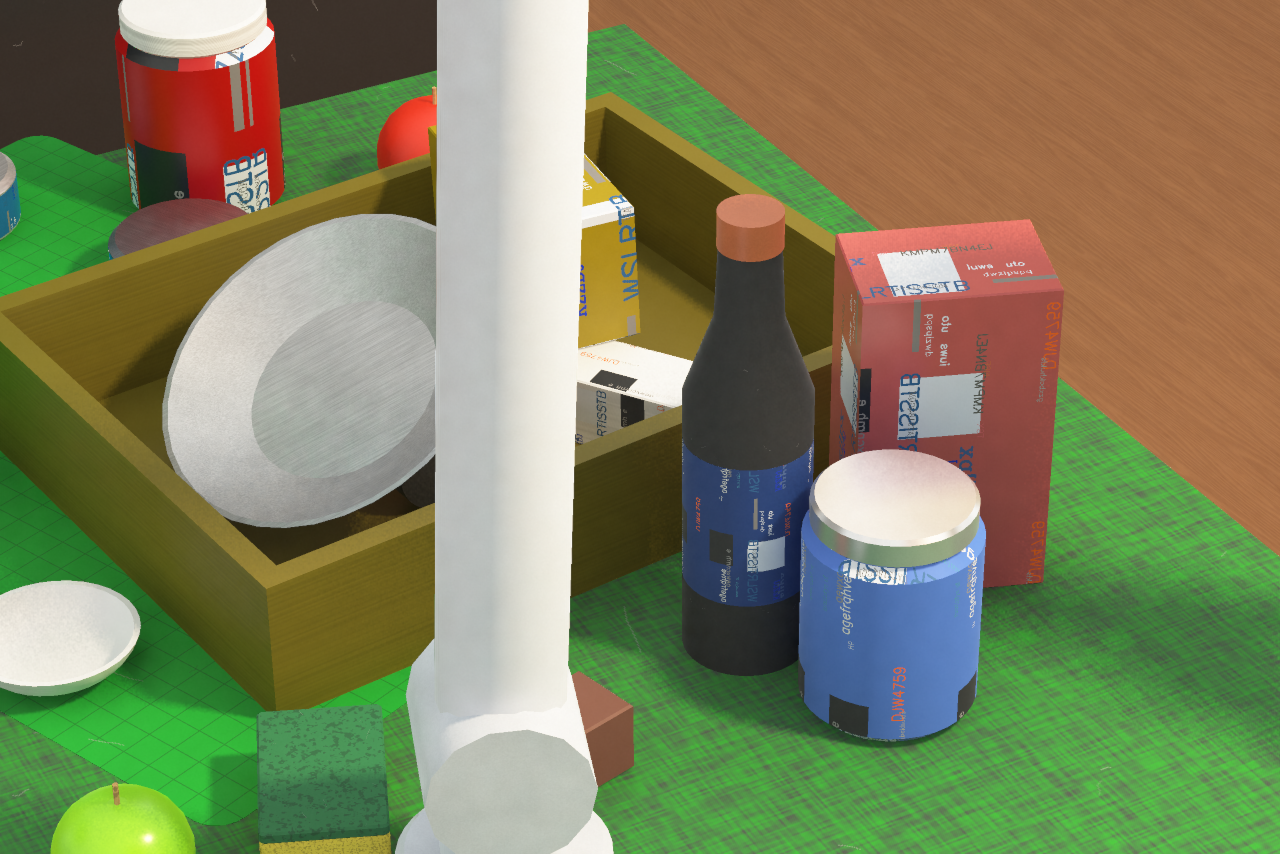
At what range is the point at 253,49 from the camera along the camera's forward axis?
187.3cm

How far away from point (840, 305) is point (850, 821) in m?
0.253

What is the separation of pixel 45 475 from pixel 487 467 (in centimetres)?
47.4

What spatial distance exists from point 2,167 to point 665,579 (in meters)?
0.517

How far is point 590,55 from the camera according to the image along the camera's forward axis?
6.886ft

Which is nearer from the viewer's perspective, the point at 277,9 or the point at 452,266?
the point at 452,266

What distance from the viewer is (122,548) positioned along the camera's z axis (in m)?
1.627

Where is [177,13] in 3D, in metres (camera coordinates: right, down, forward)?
(-0.258, -0.230, 1.871)

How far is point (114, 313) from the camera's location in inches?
68.53

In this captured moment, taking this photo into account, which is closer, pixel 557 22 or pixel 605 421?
pixel 557 22

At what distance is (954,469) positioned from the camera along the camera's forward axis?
1.506m

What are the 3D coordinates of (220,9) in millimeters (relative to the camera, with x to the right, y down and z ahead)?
(-234, -233, 1875)

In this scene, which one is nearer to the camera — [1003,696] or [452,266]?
[452,266]

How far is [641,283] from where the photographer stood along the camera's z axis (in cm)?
185.8

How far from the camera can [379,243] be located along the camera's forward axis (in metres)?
1.696

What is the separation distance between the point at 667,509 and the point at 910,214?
1569mm

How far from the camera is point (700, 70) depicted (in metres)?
3.411
